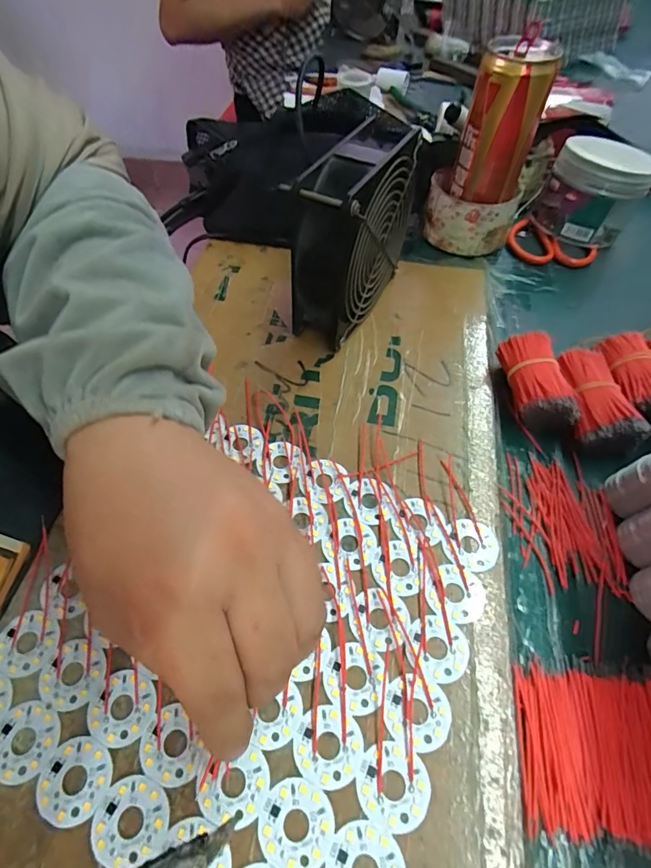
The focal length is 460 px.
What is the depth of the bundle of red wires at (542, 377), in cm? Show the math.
Endpoints: (521, 334), (555, 434)
Physical size ≈ 7.3 cm
Size in pixels = √((555 − 521)² + (434 − 334)²) = 106 px
Distance = focal length × physical size / size in pixels = 460 × 7.3 / 106 = 31.7 cm
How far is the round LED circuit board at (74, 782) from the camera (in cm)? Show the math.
Endpoints: (96, 740), (48, 824)
Physical size ≈ 4.1 cm
Size in pixels = √((96 − 48)² + (824 − 740)²) = 97 px
Distance = focal length × physical size / size in pixels = 460 × 4.1 / 97 = 19.4 cm
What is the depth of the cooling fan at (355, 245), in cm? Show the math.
Endpoints: (364, 120), (338, 349)
Physical size ≈ 17.2 cm
Size in pixels = √((364 − 338)² + (349 − 120)²) = 230 px
Distance = focal length × physical size / size in pixels = 460 × 17.2 / 230 = 34.4 cm
